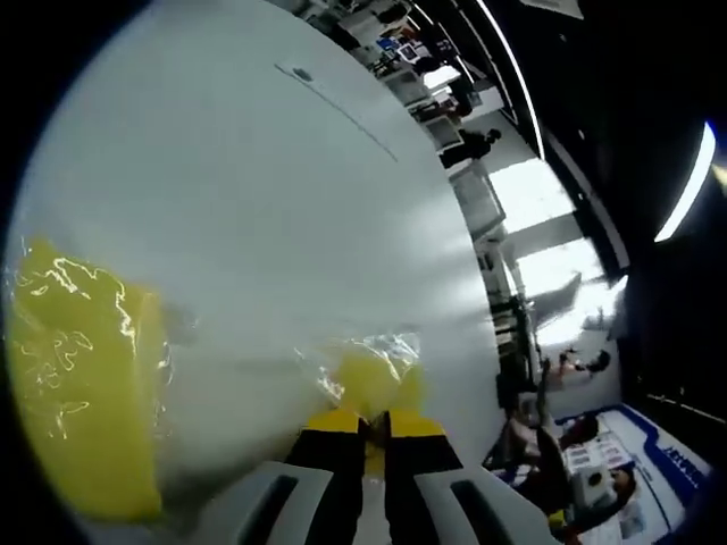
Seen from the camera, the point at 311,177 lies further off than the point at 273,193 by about 4 centimetres.
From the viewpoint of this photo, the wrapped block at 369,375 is 11 centimetres away.
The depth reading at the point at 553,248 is 314 centimetres.
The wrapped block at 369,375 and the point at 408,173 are 39 centimetres apart.
